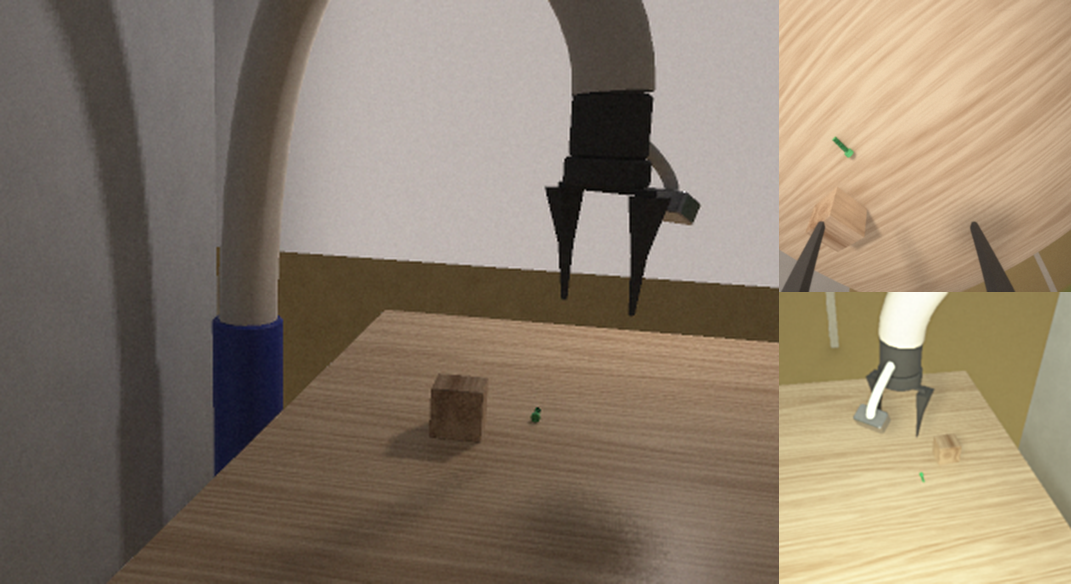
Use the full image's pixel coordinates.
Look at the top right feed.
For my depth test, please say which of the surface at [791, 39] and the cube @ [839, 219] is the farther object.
cube @ [839, 219]
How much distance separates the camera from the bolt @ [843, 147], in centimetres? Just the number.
20.9
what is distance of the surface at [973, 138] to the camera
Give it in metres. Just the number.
0.236
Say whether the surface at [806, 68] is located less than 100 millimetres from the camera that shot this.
No.
